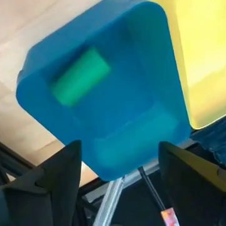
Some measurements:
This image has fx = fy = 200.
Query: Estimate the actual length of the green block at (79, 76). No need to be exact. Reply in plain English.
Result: 6 centimeters, roughly.
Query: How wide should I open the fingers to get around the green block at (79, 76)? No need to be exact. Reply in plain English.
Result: Just about 3 centimeters.
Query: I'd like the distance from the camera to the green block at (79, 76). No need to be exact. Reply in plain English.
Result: Close to 19 centimeters.
